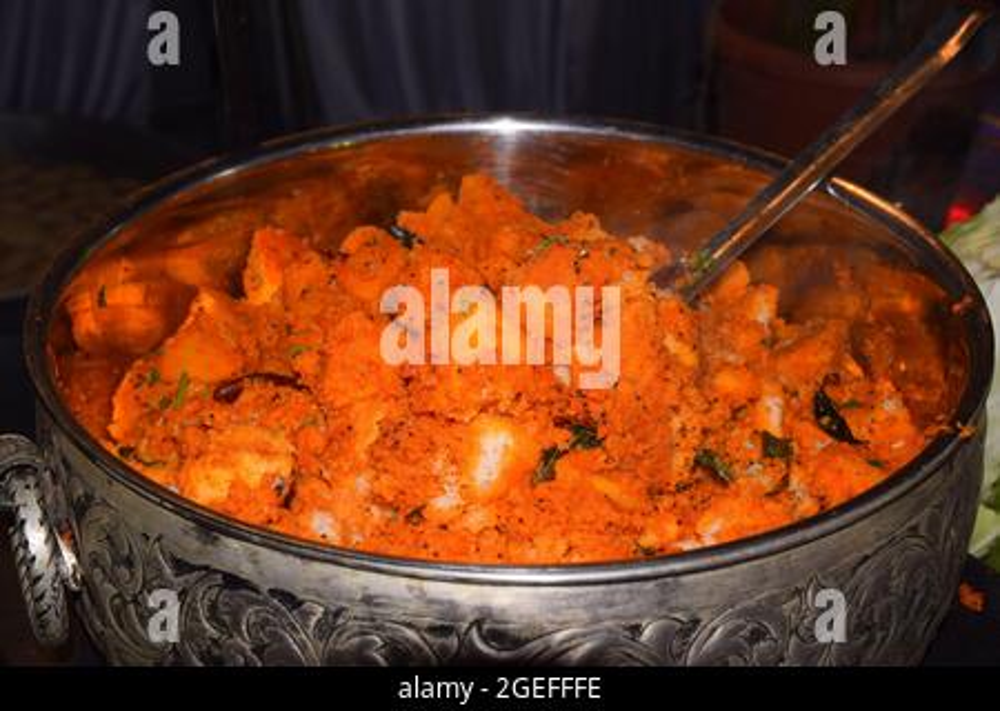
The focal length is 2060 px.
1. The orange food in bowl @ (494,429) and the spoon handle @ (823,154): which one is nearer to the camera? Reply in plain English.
That would be the orange food in bowl.
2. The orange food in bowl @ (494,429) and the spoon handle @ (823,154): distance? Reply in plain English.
Approximately 18.6 cm.
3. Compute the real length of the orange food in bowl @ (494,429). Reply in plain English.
It's 28.8 cm long.
